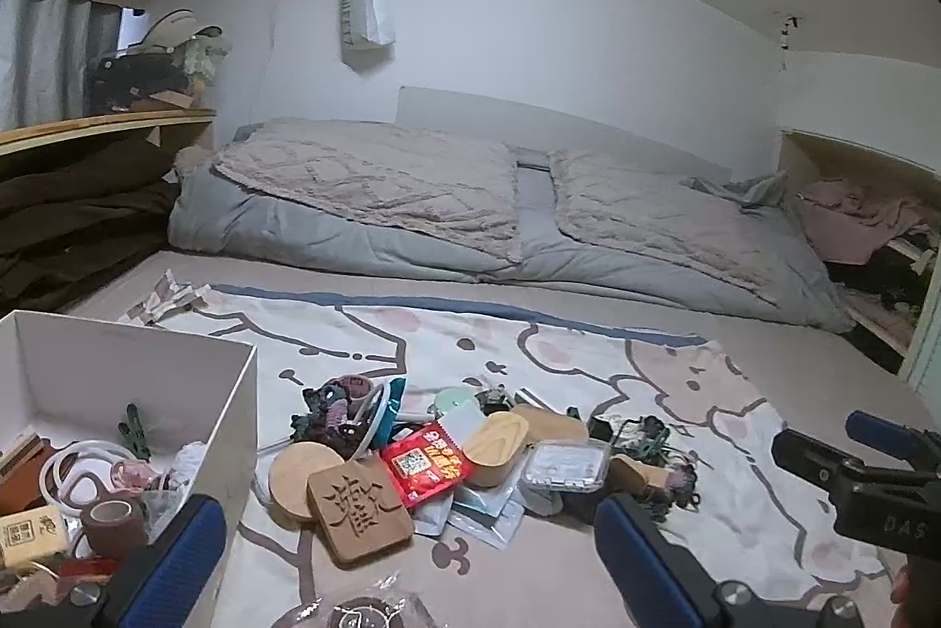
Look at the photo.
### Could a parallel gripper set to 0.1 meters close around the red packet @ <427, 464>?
yes

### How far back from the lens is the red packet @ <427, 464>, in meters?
The red packet @ <427, 464> sits about 0.361 meters away.

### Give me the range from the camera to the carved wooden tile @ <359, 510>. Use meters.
Estimated at 0.325 meters.

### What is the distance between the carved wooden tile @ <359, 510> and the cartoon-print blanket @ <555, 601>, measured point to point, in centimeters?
Approximately 16.1 centimeters.

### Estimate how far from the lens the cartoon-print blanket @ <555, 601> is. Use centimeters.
About 27.9 centimeters from the camera.

